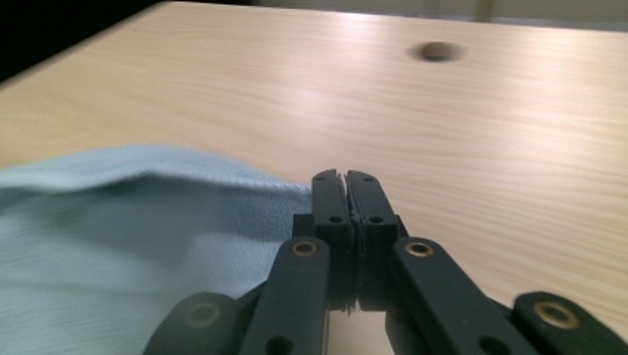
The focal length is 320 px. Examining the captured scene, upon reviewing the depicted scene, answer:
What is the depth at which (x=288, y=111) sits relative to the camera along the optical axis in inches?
12.66

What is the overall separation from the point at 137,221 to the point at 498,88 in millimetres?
324

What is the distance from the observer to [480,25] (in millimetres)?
386

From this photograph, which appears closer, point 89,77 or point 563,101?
point 563,101

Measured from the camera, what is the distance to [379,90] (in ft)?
1.057

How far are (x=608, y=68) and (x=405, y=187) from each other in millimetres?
239

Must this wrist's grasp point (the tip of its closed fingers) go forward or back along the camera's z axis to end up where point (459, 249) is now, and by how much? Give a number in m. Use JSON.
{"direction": "forward", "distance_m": 0.086}

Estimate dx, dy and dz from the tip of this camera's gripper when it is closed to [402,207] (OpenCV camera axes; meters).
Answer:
(0.054, 0.012, 0.113)

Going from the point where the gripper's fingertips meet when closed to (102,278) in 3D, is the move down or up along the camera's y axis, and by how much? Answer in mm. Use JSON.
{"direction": "down", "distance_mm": 54}

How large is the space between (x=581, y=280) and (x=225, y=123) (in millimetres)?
299

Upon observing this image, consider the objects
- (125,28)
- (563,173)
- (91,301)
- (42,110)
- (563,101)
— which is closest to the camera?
(91,301)

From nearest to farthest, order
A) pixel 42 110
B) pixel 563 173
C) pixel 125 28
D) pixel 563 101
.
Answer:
1. pixel 563 173
2. pixel 563 101
3. pixel 42 110
4. pixel 125 28

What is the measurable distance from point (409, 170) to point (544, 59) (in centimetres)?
20.7

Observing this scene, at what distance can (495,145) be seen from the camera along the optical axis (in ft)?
0.826

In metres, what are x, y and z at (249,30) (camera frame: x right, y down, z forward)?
(-0.094, -0.220, 0.476)

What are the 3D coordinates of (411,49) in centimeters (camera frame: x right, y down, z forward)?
(11.3, -14.9, 36.9)

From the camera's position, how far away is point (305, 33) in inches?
17.32

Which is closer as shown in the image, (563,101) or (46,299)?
(46,299)

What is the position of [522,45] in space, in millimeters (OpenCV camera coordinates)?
(226, -144, 344)

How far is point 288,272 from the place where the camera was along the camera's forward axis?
0.063m

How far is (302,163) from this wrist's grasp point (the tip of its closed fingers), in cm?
15.9

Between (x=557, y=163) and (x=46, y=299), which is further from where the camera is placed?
(x=557, y=163)

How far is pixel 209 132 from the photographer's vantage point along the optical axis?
0.317 m

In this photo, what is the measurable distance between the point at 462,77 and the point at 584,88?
100 millimetres

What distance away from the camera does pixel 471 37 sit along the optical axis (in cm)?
36.9

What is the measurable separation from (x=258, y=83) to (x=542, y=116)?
27.9 cm

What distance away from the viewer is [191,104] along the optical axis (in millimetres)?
357
